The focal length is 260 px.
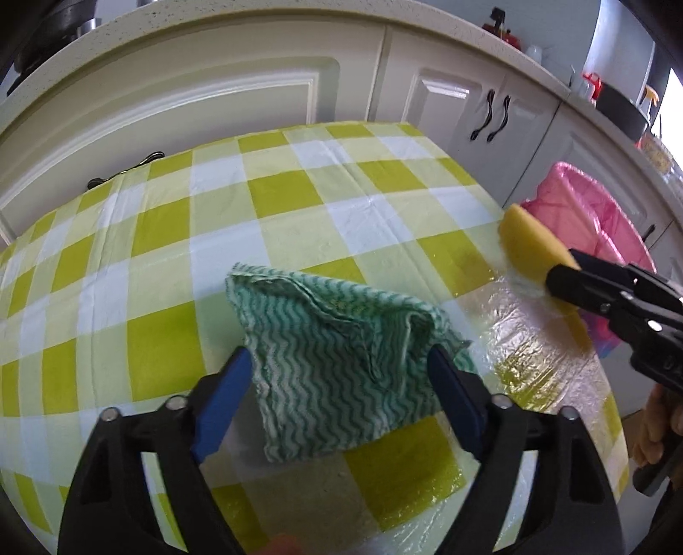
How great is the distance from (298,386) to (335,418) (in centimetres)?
2.5

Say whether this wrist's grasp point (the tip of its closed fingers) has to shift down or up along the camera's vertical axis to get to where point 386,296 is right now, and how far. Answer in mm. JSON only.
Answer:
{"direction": "up", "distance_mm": 27}

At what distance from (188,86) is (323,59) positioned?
169 mm

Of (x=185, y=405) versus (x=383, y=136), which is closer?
(x=185, y=405)

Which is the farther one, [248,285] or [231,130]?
[231,130]

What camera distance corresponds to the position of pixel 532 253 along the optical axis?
11.0cm

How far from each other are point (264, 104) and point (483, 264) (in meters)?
0.311

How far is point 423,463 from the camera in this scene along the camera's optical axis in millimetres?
115

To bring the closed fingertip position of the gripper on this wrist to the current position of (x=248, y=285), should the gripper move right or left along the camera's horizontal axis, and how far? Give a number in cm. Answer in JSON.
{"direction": "left", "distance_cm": 4.9}

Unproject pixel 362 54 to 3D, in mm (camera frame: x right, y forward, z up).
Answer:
(29, 251, 299)

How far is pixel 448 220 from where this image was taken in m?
0.224

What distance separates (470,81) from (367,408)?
0.518 metres

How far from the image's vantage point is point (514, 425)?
57 millimetres

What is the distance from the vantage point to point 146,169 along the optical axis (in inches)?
8.96

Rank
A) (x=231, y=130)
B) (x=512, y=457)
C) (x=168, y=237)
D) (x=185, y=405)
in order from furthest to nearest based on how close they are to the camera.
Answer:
(x=231, y=130), (x=168, y=237), (x=185, y=405), (x=512, y=457)

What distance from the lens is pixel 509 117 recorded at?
16.71 inches

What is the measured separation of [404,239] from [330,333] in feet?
0.341

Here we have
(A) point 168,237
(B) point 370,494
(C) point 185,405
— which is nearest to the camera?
(C) point 185,405

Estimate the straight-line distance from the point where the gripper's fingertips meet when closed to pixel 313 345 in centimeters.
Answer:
1.5

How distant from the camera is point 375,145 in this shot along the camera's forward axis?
285 millimetres

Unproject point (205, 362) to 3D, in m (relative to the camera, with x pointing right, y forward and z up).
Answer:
(-0.078, 0.133, -0.047)

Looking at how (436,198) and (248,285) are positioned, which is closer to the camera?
(248,285)

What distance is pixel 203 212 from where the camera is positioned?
0.195 meters

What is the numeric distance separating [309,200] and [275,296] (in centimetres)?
10.7

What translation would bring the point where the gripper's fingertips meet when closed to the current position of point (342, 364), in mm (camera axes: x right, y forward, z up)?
(1, 2, -8)

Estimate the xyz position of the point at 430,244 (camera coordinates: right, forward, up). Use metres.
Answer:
(0.073, 0.203, 0.030)

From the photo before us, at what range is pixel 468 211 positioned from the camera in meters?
0.238
